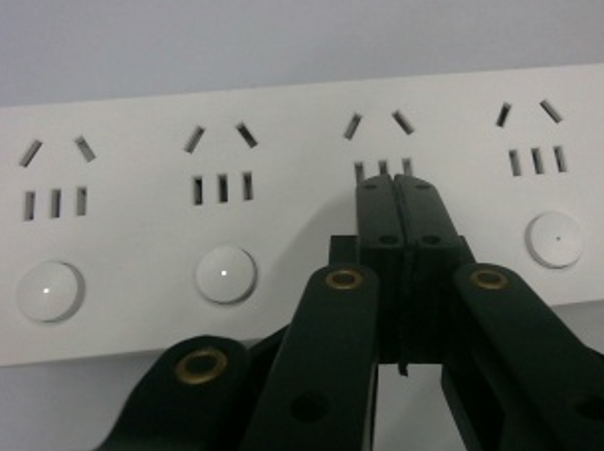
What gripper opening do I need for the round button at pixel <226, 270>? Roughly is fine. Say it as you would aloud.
fourteen millimetres
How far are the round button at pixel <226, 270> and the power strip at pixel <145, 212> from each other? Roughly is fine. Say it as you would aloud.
twenty-six millimetres
